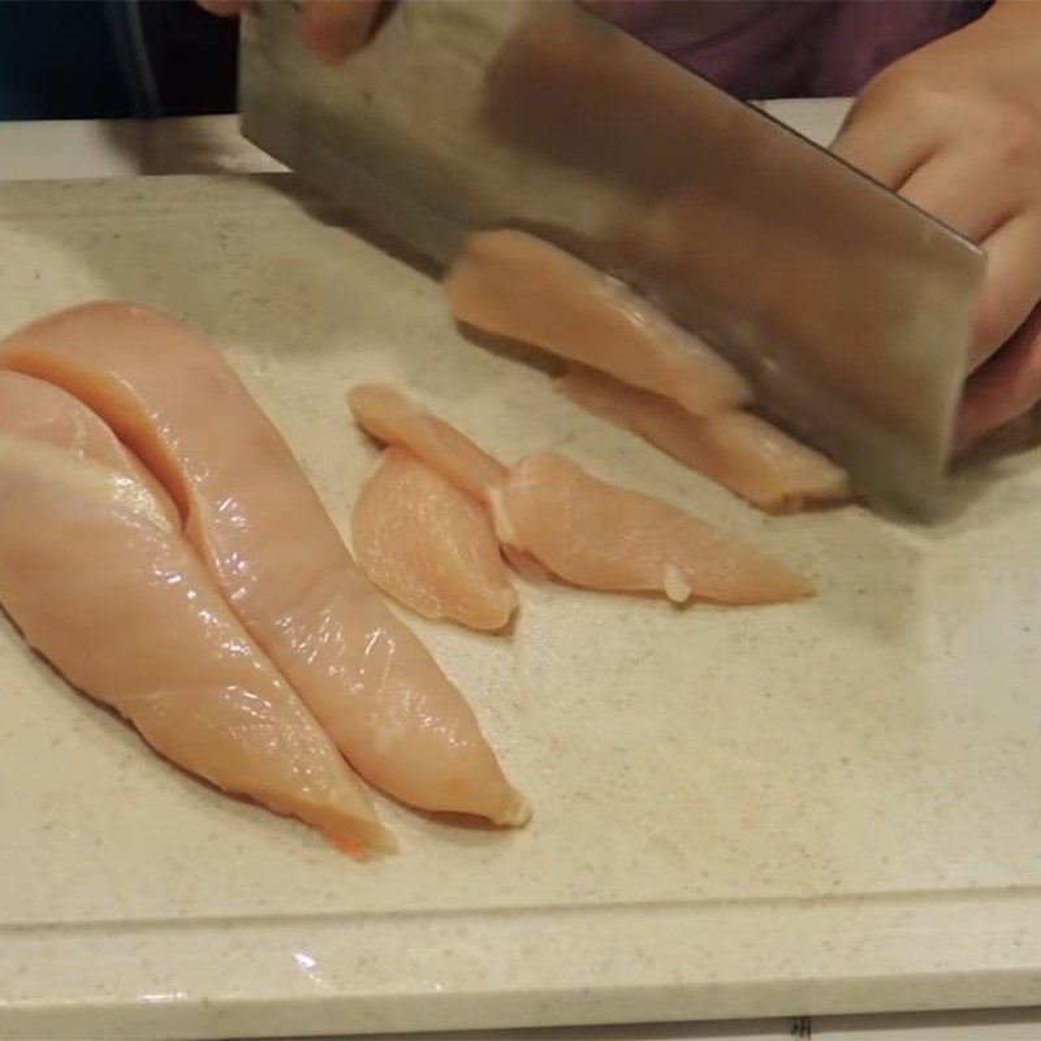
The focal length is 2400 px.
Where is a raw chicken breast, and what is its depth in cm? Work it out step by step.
Position in the image: (586, 320)
Edge pixels: (458, 260), (747, 398)
Apparent span = √((747 - 458)² + (398 - 260)²) = 320 px
Actual span ≈ 8.5 cm
Distance = focal length · actual span / apparent span = 2400 · 8.5 / 320 = 63.8 cm
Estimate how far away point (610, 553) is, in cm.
59.3
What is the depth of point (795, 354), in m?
0.614
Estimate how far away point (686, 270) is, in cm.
62.3
